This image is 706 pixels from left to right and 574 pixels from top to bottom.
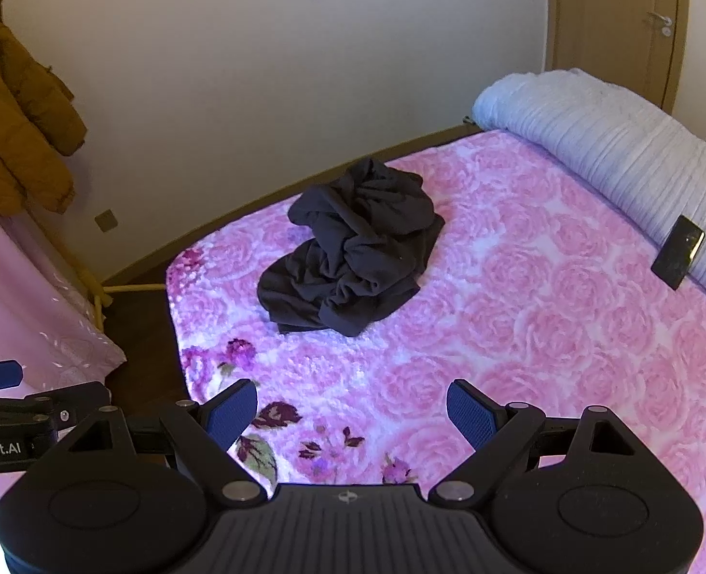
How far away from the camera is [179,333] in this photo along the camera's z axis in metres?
0.537

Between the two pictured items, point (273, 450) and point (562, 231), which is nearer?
point (273, 450)

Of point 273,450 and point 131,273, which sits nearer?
point 273,450

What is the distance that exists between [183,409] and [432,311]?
0.474 meters

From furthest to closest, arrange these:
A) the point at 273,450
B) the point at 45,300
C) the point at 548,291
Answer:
the point at 45,300 → the point at 548,291 → the point at 273,450

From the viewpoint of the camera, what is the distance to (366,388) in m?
0.455

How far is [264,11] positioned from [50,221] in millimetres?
1140

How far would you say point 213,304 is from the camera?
1.839 ft

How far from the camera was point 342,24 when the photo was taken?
1194mm

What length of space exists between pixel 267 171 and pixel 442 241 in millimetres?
1128

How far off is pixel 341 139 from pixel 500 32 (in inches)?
44.27

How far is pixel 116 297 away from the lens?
135.8 centimetres

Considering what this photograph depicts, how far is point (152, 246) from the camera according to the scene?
1.448 metres

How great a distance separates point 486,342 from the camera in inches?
19.19

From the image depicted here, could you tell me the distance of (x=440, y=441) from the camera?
15.93 inches

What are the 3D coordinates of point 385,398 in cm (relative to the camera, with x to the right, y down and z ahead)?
(4.2, 14.3, 44.5)

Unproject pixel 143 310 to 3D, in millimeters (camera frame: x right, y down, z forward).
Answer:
(-867, 90, 1305)

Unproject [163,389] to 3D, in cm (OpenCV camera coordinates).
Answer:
(-64.8, 34.6, 107.0)

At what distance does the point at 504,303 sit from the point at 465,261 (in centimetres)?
10.0

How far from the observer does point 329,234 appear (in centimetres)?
53.1

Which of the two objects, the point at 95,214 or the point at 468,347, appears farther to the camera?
the point at 95,214

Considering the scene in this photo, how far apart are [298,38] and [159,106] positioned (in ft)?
1.959

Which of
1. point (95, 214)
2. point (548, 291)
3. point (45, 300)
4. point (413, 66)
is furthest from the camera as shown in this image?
point (413, 66)
